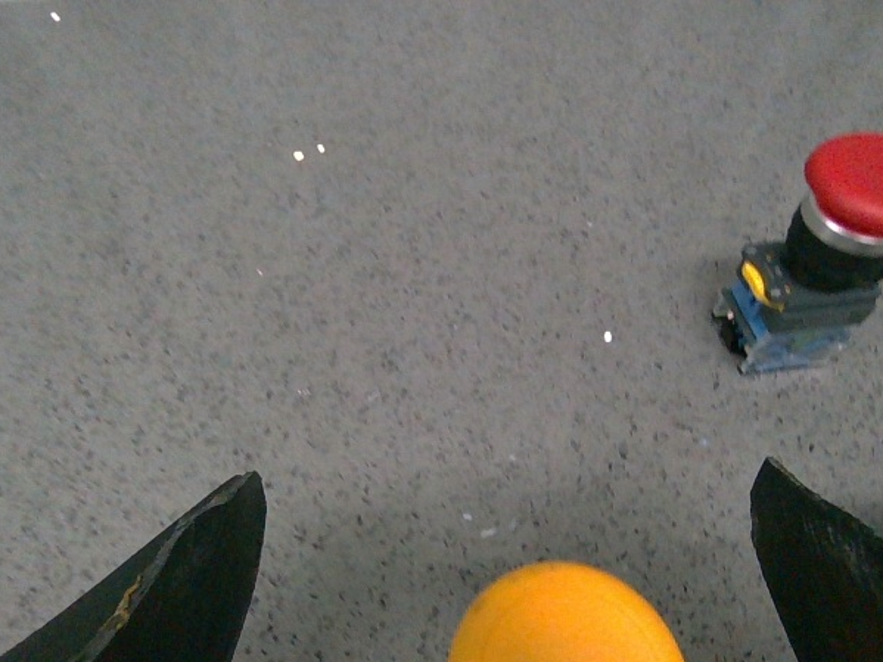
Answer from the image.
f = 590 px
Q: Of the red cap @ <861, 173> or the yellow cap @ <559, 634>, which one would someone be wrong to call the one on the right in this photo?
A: the yellow cap
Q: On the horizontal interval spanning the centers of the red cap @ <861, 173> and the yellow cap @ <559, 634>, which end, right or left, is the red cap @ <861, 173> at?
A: right
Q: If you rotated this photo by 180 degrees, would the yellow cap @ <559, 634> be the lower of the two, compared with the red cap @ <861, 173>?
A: no
